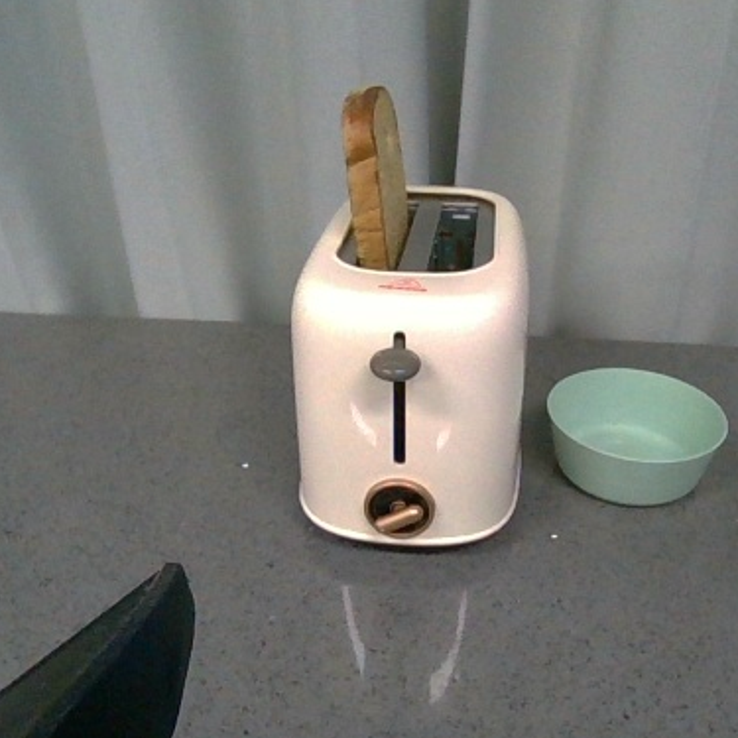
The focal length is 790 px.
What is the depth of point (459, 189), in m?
0.56
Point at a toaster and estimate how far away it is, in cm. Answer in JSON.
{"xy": [410, 353], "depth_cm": 38.2}
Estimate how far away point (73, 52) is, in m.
0.63
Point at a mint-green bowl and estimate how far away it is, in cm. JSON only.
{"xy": [636, 435], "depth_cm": 58.4}
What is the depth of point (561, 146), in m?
0.65
